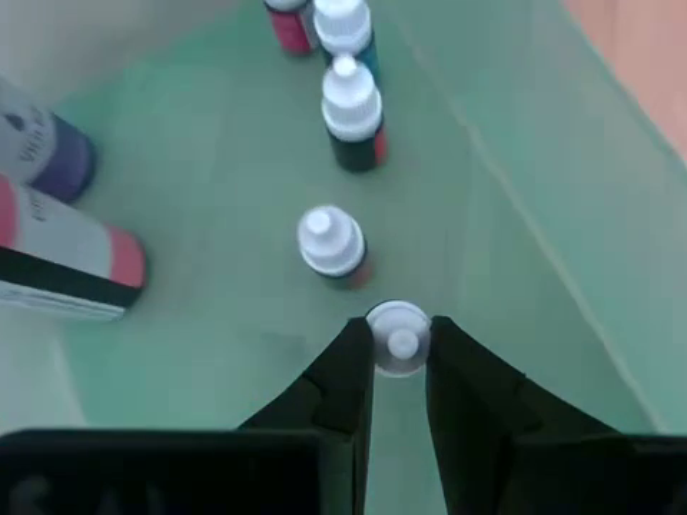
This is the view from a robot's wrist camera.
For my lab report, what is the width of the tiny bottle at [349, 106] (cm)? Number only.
1.7
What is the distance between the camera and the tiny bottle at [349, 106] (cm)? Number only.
12.8
